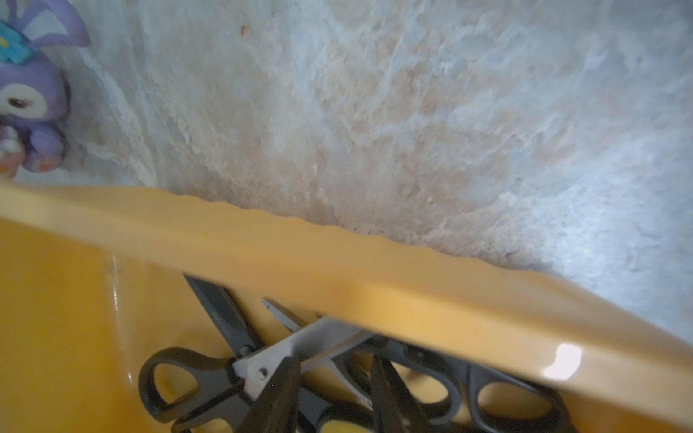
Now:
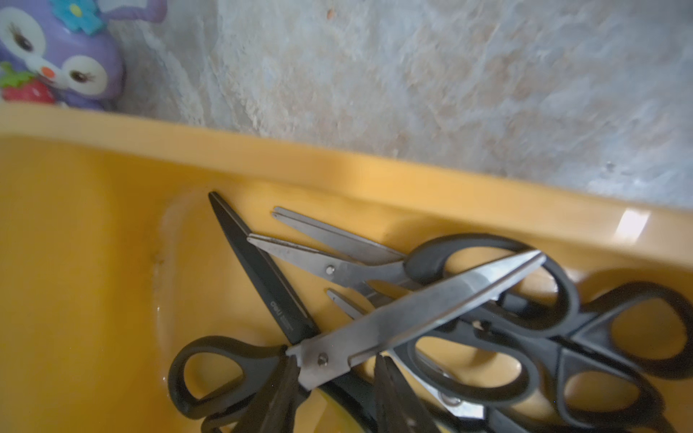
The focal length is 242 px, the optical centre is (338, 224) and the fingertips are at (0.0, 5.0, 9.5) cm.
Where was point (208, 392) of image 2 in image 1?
[176, 398]
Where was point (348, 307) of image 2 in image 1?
[287, 320]
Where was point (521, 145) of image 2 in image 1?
[431, 159]
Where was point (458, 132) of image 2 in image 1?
[371, 146]
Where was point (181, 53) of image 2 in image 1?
[115, 72]
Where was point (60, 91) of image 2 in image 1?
[6, 116]
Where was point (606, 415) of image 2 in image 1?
[517, 423]
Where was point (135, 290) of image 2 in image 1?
[93, 299]
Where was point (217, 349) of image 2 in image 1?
[175, 361]
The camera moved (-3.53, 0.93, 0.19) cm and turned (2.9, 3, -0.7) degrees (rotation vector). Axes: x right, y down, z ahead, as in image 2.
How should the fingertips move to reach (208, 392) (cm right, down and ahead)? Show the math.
In image 1: (176, 398)
Lens distortion: small
Without the rotation = (176, 398) rotated by (-2.9, -3, 0.7) degrees = (147, 422)
Disparity in x = 147 - 208 = -61 px
Pixels from centre = 147 - 338 = -191 px
Depth = (focal length * move right - pixels from centre * move ahead) / disparity = (242 * (-3.53) - (-191) * 0.19) / (-61) = (-854.26 - (-36.29)) / (-61) = -817.97 / (-61) = 13.4 cm
Right of the camera: about -7.2 cm
Down from the camera: about 8.7 cm
Offset = (right, down, depth) - fingertips = (-7.2, 8.7, 13.4) - (0.0, 5.0, 9.5) = (-7.2, 3.7, 3.9) cm
Between the fingers? no
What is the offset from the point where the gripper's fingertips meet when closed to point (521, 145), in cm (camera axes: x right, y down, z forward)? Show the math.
In image 1: (431, 159)
Lens distortion: small
Without the rotation = (431, 159) rotated by (-2.9, -3, 0.7) degrees = (416, 174)
Disparity in x = 416 - 521 = -105 px
Pixels from centre = 416 - 338 = 78 px
Depth = (focal length * move right - pixels from centre * move ahead) / disparity = (242 * (-3.53) - 78 * 0.19) / (-105) = (-854.26 - 14.82) / (-105) = -869.08 / (-105) = 8.3 cm
Right of the camera: about 6.3 cm
Down from the camera: about -2.5 cm
Offset = (right, down, depth) - fingertips = (6.3, -2.5, 8.3) - (0.0, 5.0, 9.5) = (6.3, -7.5, -1.2) cm
Between the fingers? no
